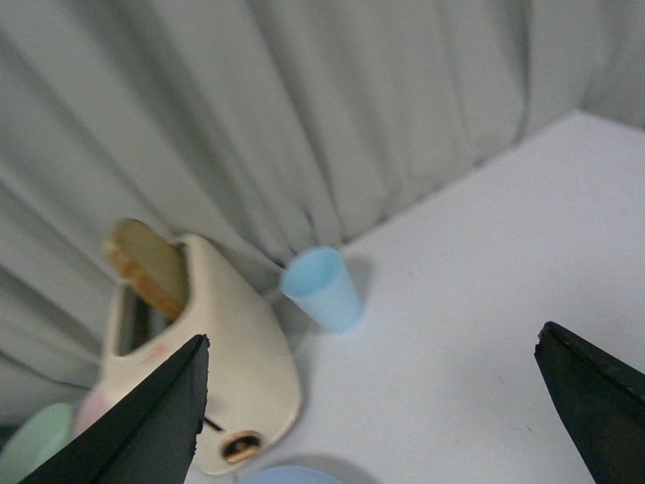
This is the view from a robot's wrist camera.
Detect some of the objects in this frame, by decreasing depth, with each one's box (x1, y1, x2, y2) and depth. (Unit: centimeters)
- light blue cup: [280, 246, 363, 331]; 49.0 cm
- gray curtain: [0, 0, 645, 424]; 43.6 cm
- bread slice: [105, 219, 188, 321]; 38.5 cm
- cream toaster: [102, 235, 301, 475]; 36.4 cm

